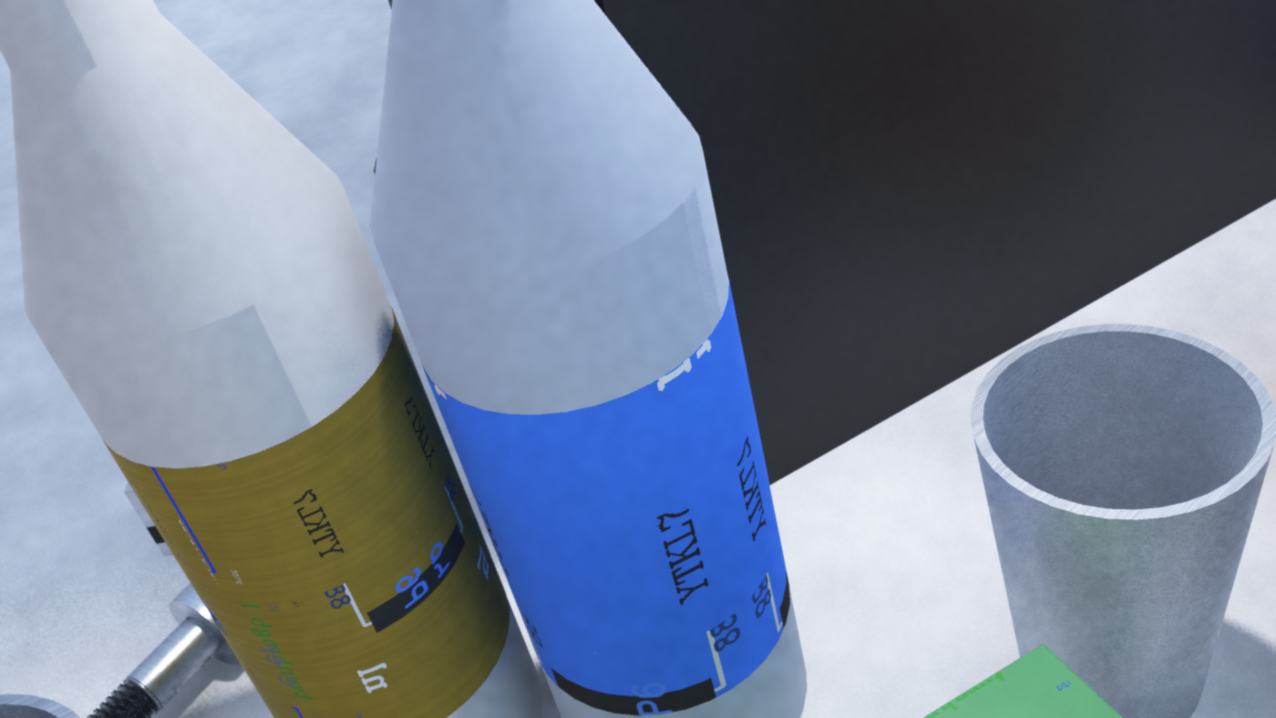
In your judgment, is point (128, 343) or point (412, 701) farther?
point (412, 701)

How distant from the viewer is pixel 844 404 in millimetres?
471

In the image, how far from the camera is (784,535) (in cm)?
45.3

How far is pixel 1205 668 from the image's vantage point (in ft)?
1.17

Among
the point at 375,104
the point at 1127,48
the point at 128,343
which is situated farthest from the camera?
the point at 375,104

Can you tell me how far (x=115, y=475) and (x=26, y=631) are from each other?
82 mm

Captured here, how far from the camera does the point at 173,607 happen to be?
1.483 ft

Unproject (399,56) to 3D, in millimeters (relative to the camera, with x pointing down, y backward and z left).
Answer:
(-60, -266, 47)

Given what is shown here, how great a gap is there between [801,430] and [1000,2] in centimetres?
15.6

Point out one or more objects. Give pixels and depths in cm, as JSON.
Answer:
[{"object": "cup", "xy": [1123, 453], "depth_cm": 36.7}]

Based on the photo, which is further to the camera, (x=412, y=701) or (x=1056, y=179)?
(x=1056, y=179)

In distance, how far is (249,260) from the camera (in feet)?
0.93

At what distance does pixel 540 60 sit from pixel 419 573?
0.483 ft

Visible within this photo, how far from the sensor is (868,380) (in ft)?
1.55

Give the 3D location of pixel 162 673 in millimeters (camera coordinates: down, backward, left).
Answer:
(102, -434, 154)

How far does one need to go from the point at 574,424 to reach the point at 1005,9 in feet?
0.72

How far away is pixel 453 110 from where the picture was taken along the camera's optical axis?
0.858 feet

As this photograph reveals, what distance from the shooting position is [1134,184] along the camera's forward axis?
0.49 metres
